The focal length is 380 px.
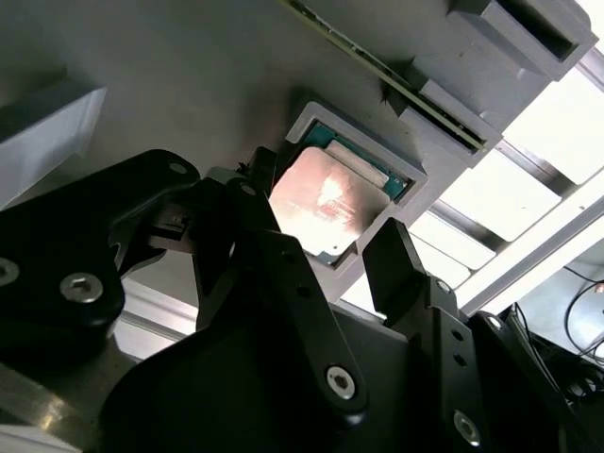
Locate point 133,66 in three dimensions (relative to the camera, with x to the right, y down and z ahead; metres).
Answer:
(-0.063, -0.059, 0.139)

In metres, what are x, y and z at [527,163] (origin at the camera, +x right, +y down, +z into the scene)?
(0.102, -0.027, 0.166)

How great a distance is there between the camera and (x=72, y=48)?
0.447 feet

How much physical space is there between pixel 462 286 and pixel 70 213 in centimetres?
19.6

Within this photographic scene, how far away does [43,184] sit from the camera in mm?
169

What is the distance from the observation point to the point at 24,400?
0.180 feet

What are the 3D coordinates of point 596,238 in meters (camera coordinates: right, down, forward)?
(0.151, 0.007, 0.188)

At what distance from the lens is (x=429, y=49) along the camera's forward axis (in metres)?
0.133

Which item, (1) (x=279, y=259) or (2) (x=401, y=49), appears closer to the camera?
(1) (x=279, y=259)

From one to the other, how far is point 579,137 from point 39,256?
195mm

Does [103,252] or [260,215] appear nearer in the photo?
[103,252]

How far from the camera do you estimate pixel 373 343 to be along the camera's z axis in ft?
0.274

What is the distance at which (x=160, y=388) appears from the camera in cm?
5.6

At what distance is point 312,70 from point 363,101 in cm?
2.3

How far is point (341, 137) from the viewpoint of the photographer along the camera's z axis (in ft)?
0.463

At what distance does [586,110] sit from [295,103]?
0.392ft

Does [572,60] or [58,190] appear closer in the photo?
[58,190]

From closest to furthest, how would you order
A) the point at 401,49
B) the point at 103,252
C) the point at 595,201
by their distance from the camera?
the point at 103,252, the point at 401,49, the point at 595,201

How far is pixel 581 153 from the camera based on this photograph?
0.163 m

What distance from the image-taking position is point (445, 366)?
0.255 ft

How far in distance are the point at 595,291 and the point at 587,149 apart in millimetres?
1303

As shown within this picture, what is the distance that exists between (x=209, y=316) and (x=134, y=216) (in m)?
0.032

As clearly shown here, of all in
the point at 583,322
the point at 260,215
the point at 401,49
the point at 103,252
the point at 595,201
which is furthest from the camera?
the point at 583,322
